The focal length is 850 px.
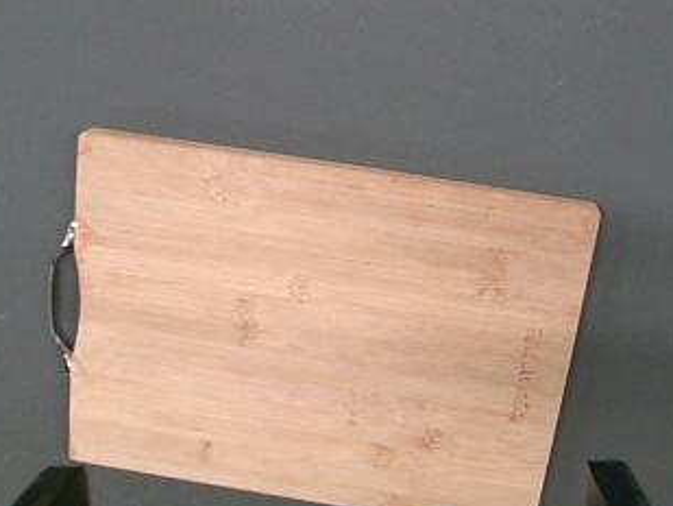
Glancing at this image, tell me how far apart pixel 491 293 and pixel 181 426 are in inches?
9.18

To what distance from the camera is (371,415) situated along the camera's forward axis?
0.575m

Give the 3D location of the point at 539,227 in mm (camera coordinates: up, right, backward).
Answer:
(16, 126, -517)

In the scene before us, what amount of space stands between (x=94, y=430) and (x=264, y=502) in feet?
0.425

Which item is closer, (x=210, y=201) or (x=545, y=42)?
(x=545, y=42)

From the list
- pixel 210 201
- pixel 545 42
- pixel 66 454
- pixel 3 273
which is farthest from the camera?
pixel 66 454

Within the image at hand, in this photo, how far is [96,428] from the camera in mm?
608

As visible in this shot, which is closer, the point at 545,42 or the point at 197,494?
the point at 545,42

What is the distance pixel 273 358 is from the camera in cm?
57.0

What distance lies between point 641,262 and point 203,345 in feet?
0.955

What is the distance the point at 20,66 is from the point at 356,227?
0.776ft

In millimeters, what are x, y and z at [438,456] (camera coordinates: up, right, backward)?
(-137, 70, -578)

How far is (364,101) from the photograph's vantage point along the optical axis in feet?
1.704

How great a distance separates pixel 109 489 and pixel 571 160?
0.401 meters

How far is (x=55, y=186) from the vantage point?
565 mm

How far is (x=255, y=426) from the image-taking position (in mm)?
590

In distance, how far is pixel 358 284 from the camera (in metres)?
0.545

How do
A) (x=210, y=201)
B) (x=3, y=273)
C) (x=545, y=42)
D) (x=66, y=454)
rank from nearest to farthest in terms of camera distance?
(x=545, y=42)
(x=210, y=201)
(x=3, y=273)
(x=66, y=454)

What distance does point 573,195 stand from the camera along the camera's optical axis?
20.45 inches

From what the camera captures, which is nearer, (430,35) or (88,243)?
(430,35)

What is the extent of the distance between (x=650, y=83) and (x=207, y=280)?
0.999 feet

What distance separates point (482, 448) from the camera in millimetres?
572

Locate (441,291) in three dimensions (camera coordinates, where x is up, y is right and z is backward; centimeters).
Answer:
(-2.4, 6.7, -53.8)
